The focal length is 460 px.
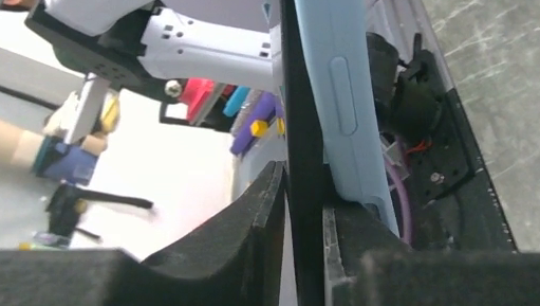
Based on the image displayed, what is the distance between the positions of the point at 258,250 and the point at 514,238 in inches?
14.39

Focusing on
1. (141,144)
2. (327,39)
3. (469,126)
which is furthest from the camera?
(141,144)

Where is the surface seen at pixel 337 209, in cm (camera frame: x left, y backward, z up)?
(-1.5, -10.0, -1.2)

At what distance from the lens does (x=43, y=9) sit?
1.385ft

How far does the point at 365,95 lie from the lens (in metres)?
0.09

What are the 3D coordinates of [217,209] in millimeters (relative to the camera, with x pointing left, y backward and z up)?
(322, -2984, -346)

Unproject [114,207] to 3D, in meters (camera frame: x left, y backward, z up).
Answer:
(0.871, -2.754, -0.299)

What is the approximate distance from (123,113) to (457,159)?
2868 mm

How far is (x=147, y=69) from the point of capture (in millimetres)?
482

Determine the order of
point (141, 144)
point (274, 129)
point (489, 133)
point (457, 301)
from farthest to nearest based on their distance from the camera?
point (141, 144), point (274, 129), point (489, 133), point (457, 301)

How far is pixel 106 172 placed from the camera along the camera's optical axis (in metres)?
2.85

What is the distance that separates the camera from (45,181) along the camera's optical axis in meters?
2.86

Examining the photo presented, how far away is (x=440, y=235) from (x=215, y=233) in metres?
0.41

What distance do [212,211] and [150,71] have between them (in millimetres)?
2530

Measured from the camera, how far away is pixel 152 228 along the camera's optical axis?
2774 millimetres

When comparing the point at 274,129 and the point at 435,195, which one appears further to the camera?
the point at 274,129

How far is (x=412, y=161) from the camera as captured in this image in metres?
0.52

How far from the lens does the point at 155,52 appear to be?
0.47m

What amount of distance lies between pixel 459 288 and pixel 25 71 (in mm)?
3431

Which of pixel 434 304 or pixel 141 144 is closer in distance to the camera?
pixel 434 304

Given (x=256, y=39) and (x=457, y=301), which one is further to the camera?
(x=256, y=39)

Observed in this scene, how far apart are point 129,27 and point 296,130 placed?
0.41m

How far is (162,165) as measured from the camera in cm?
299.4
